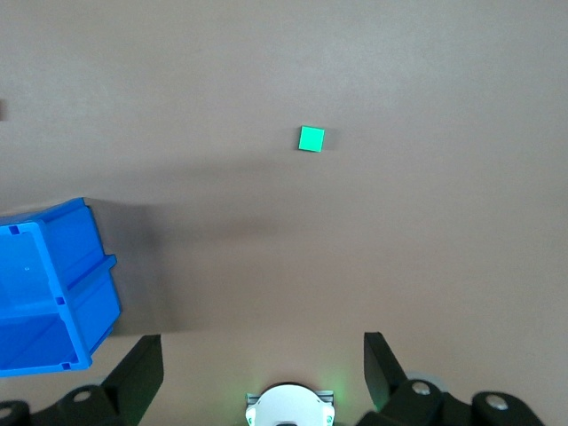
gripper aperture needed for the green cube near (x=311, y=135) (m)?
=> Close to 0.037 m.
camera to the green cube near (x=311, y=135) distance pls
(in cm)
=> Looks like 53.6 cm.
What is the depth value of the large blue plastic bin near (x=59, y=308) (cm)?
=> Its depth is about 50.8 cm.
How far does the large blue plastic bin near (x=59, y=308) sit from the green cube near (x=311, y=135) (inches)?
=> They're about 18.1 in apart.
